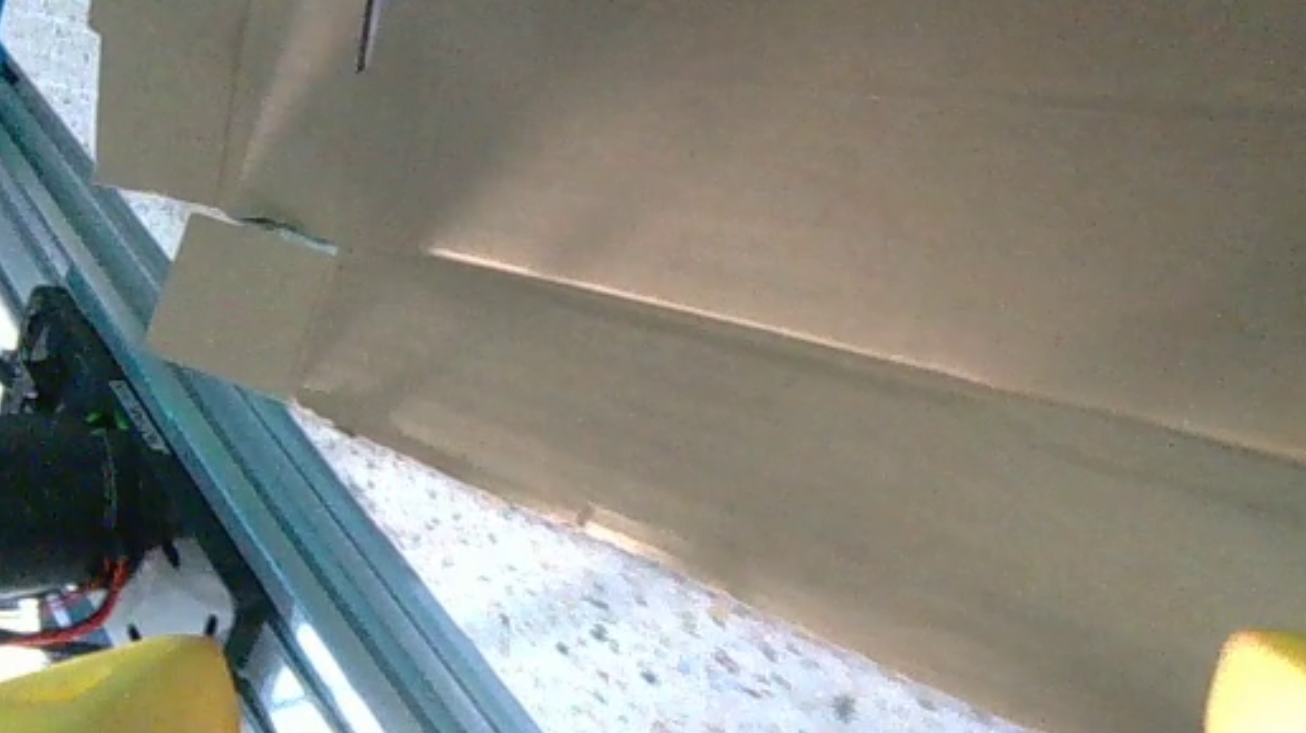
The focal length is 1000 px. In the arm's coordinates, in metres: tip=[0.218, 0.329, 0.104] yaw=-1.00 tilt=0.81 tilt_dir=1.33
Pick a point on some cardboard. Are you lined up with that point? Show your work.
Cardboard: pixel (782, 102)
Where the gripper would land if lowered straight down: (1039, 562)
Offset right in the picture: about -0.047 m
Offset up in the picture: about 0.088 m
Picture right, in the arm's axes = (cos(yaw), sin(yaw)) = (cos(-1.00), sin(-1.00)) = (0.540, -0.841)
Picture up, in the arm's axes = (-sin(yaw), cos(yaw)) = (0.841, 0.540)
Move = offset right * picture right + offset up * picture up = -0.047 * (0.540, -0.841) + 0.088 * (0.841, 0.540) = (0.049, 0.087) m
Goal = tip + move = (0.218, 0.329) + (0.049, 0.087) = (0.267, 0.416) m
Distance to move = sqrt(0.049^2 + 0.087^2) = 0.100 m
Lined up (within 0.02 m)? 0.100 >= 0.02, so no
